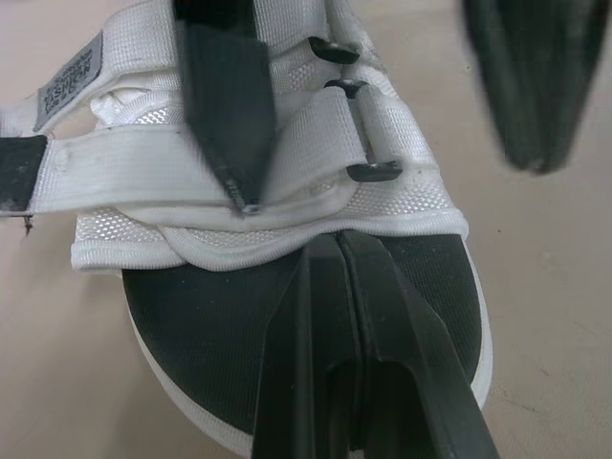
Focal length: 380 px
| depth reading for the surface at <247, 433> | 8 cm |
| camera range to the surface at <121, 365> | 9 cm |
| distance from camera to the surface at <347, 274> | 7 cm |
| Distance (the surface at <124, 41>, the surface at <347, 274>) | 9 cm |
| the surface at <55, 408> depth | 9 cm |
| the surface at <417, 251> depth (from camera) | 10 cm |
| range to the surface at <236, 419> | 8 cm |
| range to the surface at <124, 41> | 11 cm |
